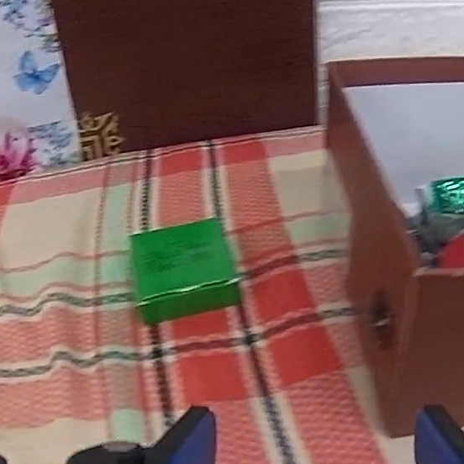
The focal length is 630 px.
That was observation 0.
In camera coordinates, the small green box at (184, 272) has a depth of 34.7 cm.
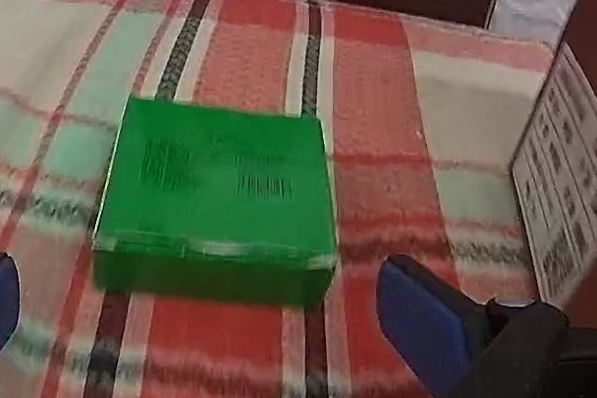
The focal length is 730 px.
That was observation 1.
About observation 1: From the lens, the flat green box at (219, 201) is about 18.3 cm away.
